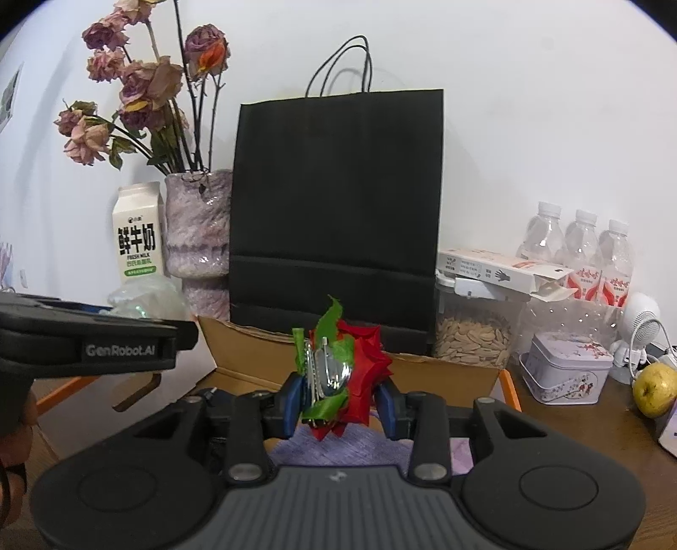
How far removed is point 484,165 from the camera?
1.198ft

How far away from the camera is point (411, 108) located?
266mm

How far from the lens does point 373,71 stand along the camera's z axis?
14.15 inches

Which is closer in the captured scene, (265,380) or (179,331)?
(179,331)

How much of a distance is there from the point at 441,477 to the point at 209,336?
331mm

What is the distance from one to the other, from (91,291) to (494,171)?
97.6 centimetres

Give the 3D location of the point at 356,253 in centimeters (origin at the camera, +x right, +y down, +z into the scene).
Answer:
(1.8, -5.6, 33.7)

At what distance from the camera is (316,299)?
369 millimetres

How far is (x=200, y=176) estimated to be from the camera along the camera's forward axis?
0.351 meters

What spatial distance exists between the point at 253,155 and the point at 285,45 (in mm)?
238

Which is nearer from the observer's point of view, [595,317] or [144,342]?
[144,342]

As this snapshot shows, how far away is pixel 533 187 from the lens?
1.156 feet

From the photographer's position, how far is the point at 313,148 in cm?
31.7

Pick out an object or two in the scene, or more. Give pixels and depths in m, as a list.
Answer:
- silver pin clasp [342, 372]: 0.130 m

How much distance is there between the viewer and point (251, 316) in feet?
1.320

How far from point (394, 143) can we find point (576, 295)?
0.303 meters

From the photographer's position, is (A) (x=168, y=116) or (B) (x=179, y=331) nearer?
(B) (x=179, y=331)

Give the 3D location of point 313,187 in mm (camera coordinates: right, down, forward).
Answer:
(-29, -130, 330)
